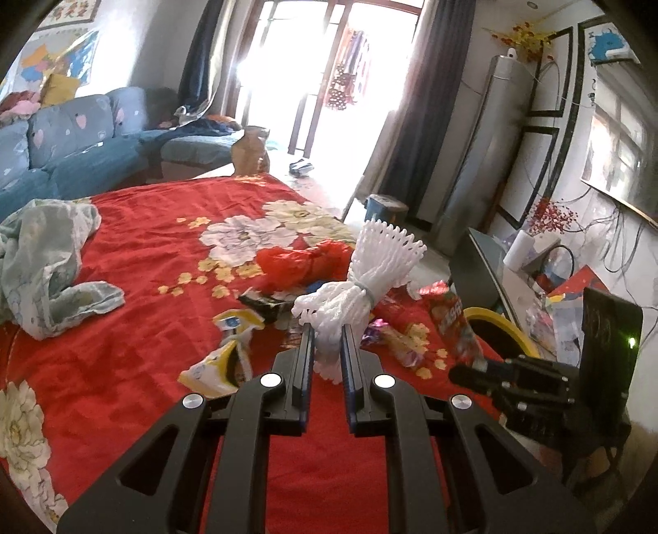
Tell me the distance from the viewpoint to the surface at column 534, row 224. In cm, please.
92.3 centimetres.
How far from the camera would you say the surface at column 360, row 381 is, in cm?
7.6 centimetres.
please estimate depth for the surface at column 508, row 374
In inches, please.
5.9 inches.
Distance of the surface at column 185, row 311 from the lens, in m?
0.249 metres.
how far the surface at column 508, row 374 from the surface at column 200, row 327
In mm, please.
294 millimetres.
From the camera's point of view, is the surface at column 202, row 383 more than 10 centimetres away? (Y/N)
Y.
